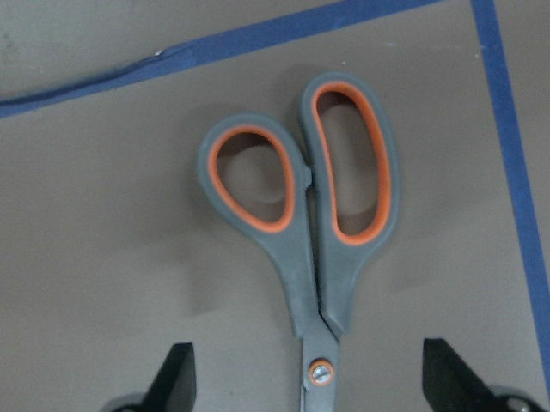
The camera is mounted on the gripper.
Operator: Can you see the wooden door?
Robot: No.
Operator: Kindly provide the distance between the point at (426, 278) and the point at (188, 299). In mm, please. No need to be exact.
Robot: 103
Operator: distance from camera to the point at (477, 216), in mm? No need to be exact.
Robot: 174
